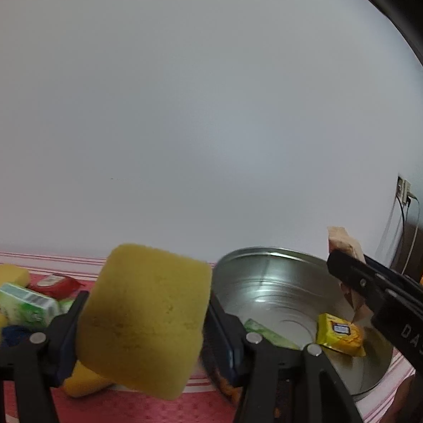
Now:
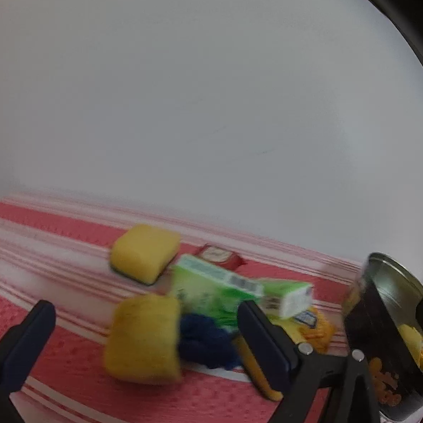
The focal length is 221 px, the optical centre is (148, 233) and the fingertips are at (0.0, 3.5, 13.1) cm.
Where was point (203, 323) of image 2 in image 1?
[12, 329]
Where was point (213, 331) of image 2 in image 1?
[16, 334]
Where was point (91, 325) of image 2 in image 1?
out of view
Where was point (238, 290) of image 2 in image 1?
[30, 305]
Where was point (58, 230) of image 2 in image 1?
out of view
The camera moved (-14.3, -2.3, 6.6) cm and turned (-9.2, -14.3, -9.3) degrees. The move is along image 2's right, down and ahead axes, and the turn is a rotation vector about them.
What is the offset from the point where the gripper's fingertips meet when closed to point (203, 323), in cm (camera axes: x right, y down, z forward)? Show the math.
Same point in image 1: (12, 329)
Lens distortion: too large to triangulate
Estimated depth: about 15.8 cm
Right of the camera: about 4.3 cm
Down from the camera: about 7.0 cm
From the fingertips = (right, down, depth) - fingertips = (4.3, 7.0, 15.8) - (0.0, 3.5, 13.1) = (4.3, 3.5, 2.7) cm
Would closing now pinch that exact spot? no
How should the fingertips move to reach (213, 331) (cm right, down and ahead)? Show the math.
Same point in image 1: (16, 334)
Lens distortion: too large to triangulate
Estimated depth: about 15.1 cm
Right of the camera: about 4.9 cm
Down from the camera: about 7.4 cm
From the fingertips = (right, down, depth) - fingertips = (4.9, 7.4, 15.1) - (0.0, 3.5, 13.1) = (4.9, 3.9, 2.0) cm
Would closing now pinch that exact spot? no
